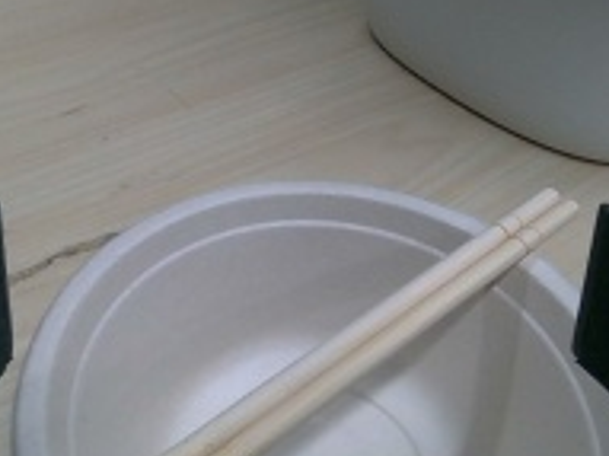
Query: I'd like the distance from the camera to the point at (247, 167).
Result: 27.5 cm
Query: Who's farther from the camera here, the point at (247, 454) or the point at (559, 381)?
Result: the point at (559, 381)
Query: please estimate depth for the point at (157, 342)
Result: 18.1 cm
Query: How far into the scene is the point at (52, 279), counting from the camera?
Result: 22.3 cm
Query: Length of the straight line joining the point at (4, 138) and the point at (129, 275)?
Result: 13.8 cm
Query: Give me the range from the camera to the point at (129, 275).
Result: 17.4 cm
